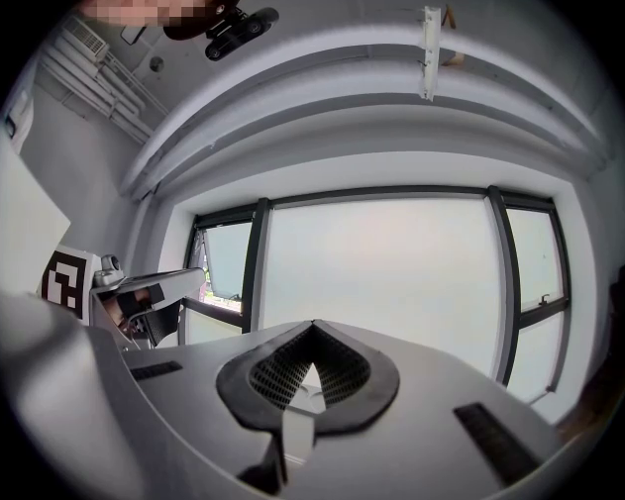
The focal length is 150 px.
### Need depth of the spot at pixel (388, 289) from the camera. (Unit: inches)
29.4 inches

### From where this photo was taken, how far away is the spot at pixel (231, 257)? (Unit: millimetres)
1255 millimetres

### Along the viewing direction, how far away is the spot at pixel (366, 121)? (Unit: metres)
0.644 metres

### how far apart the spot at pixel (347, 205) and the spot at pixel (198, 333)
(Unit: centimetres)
165.3 centimetres

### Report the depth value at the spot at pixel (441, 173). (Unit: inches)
24.8 inches

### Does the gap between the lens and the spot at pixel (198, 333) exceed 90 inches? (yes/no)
No

